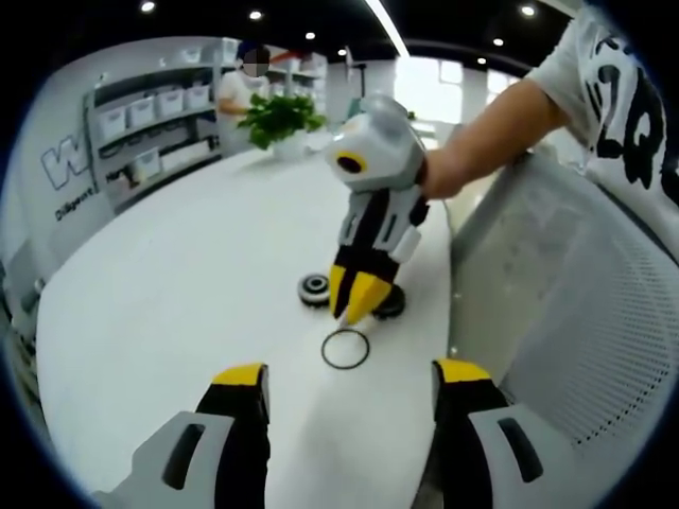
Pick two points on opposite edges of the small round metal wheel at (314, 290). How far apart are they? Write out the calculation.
True size ≈ 3.8 cm
Endpoints: (314, 274), (314, 308)
Apparent size = 308 - 274 = 34 px
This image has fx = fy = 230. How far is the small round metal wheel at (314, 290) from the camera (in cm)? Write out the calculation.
Depth = focal length * true size / apparent size = 230 * 3.8 / 34 = 25.7 cm
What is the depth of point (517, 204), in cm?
22.6
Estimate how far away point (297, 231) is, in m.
0.369
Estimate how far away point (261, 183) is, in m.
0.601
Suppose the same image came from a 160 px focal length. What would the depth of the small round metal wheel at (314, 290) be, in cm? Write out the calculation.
Depth = focal length * true size / apparent size = 160 * 3.8 / 34 = 17.9 cm
